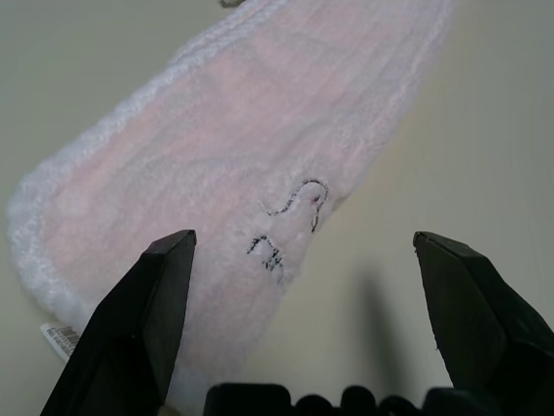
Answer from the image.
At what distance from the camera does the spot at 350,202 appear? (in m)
0.183 m

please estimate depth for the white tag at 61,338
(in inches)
5.4 in

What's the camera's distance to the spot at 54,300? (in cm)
13.1 cm

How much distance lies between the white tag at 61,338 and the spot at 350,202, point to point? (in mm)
130 mm

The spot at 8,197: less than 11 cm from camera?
No

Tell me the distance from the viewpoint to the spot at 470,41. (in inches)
10.6 in

